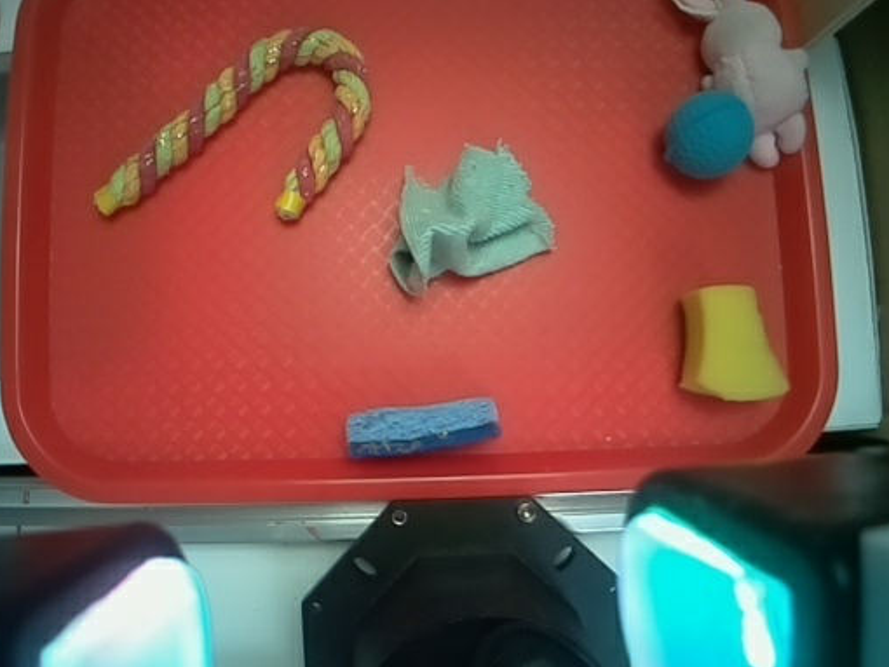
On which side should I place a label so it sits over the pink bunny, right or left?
Right
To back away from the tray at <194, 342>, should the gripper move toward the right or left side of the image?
Right
